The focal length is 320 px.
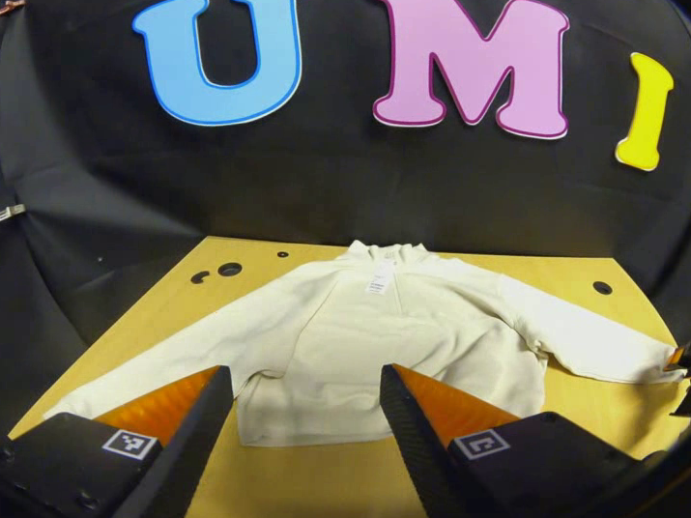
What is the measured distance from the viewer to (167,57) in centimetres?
36.7

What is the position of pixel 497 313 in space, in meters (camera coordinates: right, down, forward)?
(0.268, 0.112, 0.492)

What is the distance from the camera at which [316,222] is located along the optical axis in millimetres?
644

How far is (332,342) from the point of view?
17.78 inches

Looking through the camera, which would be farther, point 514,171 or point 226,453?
point 514,171

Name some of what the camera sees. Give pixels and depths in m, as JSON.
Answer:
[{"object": "garment", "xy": [386, 343], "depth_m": 0.453}]

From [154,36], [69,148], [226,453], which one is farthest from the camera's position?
[69,148]

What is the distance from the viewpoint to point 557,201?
1.579ft

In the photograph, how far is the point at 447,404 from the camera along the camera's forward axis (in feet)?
0.371

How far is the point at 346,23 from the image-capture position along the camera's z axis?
1.071 feet

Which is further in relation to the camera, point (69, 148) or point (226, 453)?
point (69, 148)

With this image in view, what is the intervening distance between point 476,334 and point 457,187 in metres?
0.291

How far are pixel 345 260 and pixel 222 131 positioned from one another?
374 mm

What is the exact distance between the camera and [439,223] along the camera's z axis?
0.602 meters

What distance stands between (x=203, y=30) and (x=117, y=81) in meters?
0.241

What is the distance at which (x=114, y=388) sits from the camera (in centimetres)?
33.0

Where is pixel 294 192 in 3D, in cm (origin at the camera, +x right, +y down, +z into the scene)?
(-9.9, -14.7, 58.7)

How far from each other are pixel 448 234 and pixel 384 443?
1.523 feet
